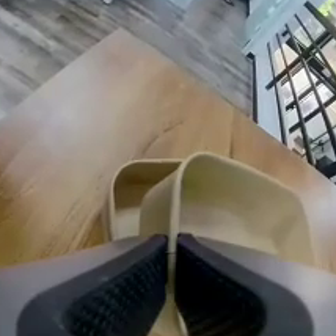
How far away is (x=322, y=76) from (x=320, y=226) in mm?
4800

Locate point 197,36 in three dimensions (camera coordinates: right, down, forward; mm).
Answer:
(300, -1356, 2207)

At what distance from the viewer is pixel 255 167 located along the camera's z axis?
377mm

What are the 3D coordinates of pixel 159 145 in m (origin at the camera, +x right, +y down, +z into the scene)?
(-0.011, -0.029, 0.303)

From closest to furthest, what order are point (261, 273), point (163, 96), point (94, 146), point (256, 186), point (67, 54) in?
point (261, 273), point (256, 186), point (94, 146), point (163, 96), point (67, 54)

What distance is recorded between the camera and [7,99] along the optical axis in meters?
0.98

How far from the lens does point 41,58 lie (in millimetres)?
1162

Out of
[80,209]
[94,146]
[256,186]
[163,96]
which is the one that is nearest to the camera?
[256,186]

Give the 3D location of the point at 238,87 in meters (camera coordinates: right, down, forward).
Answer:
(0.668, -0.756, 2.102)

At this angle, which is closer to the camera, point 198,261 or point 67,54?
point 198,261

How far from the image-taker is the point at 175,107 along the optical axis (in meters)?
0.35

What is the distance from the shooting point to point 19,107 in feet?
0.75

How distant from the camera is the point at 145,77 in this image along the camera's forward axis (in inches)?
13.61

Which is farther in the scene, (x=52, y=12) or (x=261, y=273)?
(x=52, y=12)

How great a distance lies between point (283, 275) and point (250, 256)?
1.8cm

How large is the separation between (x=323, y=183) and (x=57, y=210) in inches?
20.30

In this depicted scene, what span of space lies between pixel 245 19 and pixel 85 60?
13.394ft

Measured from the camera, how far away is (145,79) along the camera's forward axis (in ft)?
1.13

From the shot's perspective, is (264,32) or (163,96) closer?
(163,96)

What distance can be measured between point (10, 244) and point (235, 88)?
7.120 feet

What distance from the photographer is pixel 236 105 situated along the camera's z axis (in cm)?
192.8

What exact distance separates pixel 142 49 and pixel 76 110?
0.616 ft

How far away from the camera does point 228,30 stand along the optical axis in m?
2.75
